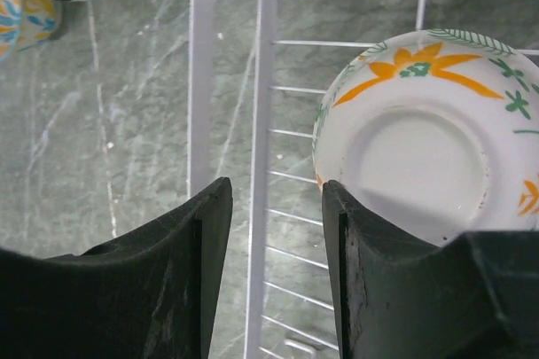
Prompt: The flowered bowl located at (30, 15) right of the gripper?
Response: no

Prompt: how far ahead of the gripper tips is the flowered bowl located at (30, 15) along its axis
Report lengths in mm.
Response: 213 millimetres

